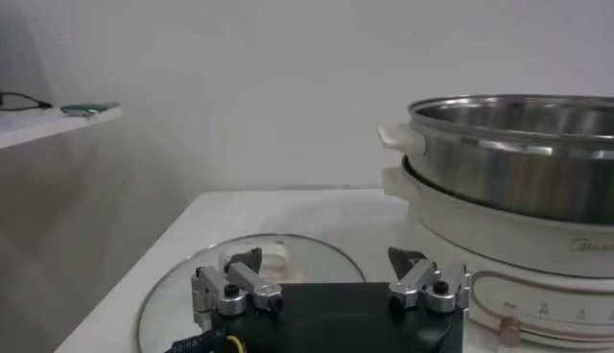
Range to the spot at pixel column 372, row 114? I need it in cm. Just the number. 66.8
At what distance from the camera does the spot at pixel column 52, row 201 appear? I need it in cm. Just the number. 78.6
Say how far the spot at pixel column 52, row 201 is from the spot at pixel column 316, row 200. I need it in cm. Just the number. 67.2
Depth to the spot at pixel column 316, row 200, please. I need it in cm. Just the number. 67.5
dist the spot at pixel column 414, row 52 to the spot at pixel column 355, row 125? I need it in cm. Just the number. 18.3
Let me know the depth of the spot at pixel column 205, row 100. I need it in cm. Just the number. 67.5
